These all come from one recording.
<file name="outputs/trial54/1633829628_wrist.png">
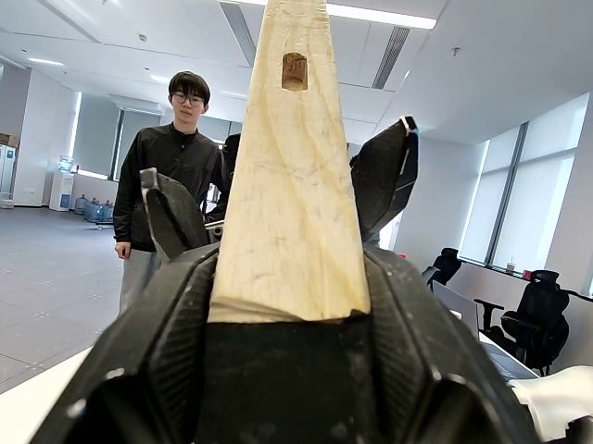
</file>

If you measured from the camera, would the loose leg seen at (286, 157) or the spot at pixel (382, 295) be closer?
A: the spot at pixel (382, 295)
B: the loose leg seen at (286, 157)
A
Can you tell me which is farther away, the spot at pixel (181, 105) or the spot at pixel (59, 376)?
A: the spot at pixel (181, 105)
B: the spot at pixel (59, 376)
A
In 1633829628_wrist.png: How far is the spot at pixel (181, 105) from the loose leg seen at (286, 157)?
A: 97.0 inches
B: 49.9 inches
B
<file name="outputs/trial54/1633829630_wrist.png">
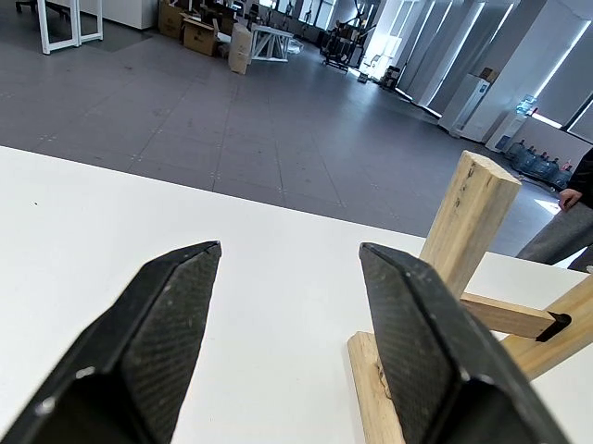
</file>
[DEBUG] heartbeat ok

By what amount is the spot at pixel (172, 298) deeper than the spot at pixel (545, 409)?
0.8 inches
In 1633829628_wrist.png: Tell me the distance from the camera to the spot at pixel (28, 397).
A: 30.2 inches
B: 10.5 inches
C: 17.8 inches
C
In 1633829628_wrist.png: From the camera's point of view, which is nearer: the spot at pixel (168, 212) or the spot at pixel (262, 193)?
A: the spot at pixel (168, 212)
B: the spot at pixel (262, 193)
B
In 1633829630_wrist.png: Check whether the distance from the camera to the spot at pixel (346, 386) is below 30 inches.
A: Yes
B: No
A
